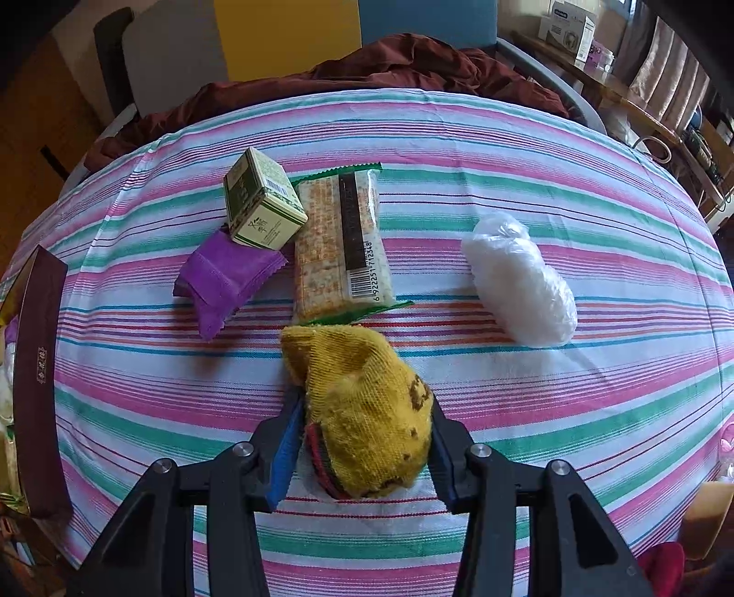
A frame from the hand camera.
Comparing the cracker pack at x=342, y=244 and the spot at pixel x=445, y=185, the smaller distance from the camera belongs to the cracker pack at x=342, y=244.
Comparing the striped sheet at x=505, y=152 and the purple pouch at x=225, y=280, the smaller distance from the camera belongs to the purple pouch.
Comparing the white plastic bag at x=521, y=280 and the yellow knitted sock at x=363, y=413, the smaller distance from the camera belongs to the yellow knitted sock.
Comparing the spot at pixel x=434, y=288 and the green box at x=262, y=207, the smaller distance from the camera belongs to the green box at x=262, y=207.
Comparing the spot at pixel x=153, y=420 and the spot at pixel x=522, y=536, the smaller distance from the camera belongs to the spot at pixel x=522, y=536.
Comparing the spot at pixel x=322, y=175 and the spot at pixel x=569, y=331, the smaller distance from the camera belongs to the spot at pixel x=569, y=331.
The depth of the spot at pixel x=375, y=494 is 0.08 m.
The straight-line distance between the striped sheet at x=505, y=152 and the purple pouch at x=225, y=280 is 0.24 m.
